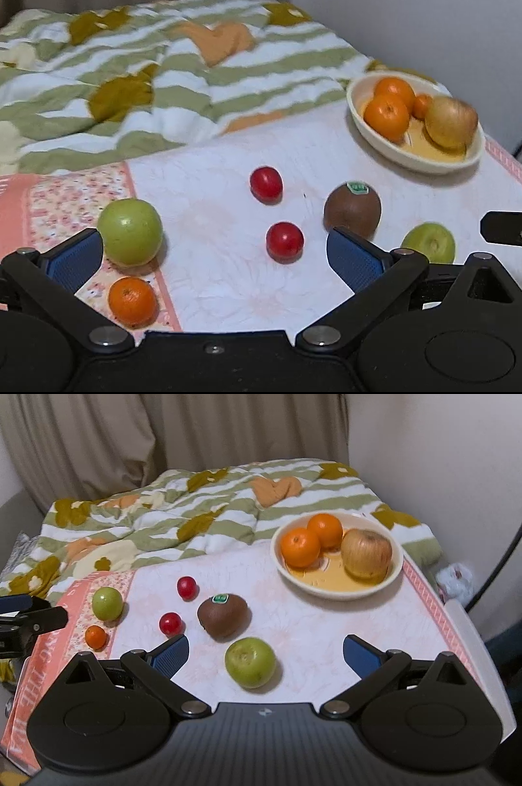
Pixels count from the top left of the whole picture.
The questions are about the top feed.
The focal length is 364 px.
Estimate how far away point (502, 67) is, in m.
0.701
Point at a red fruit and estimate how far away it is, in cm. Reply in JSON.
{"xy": [284, 240], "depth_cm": 28.7}
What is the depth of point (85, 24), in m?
1.085
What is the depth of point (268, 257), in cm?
29.8
